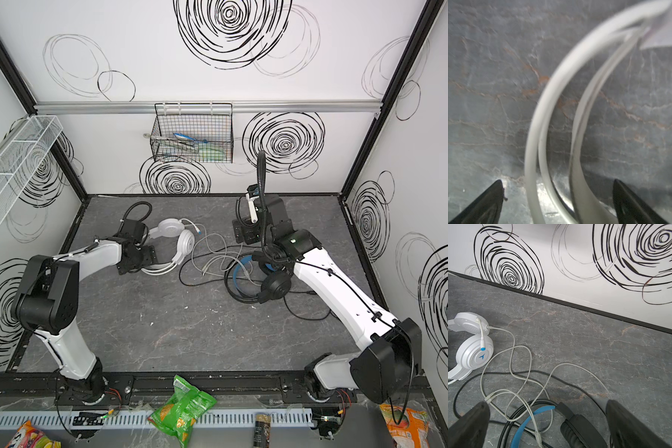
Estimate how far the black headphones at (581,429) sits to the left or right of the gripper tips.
67 mm right
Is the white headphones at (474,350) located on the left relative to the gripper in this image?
yes
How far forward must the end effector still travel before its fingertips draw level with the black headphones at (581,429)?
74 mm
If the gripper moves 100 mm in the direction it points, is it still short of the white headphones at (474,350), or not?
yes
